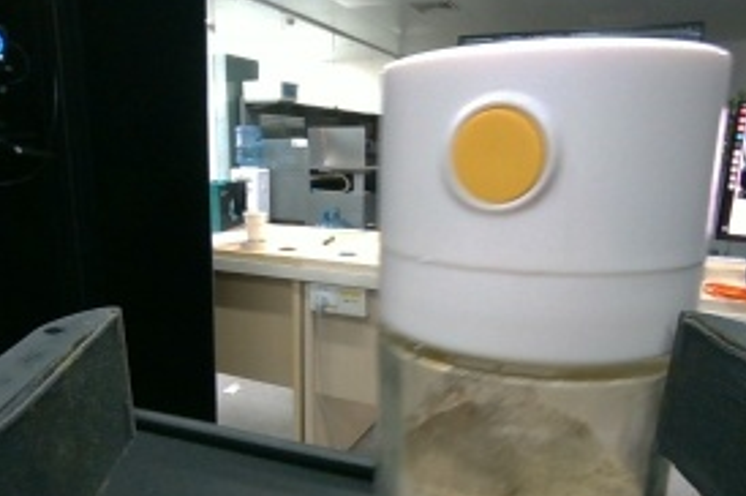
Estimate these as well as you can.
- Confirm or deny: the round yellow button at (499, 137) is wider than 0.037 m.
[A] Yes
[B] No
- B
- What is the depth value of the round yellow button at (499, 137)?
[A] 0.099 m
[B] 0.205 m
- A
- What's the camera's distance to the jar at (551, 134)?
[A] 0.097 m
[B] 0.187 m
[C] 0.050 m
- A
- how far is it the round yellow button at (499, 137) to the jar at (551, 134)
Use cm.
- 0.8 cm.
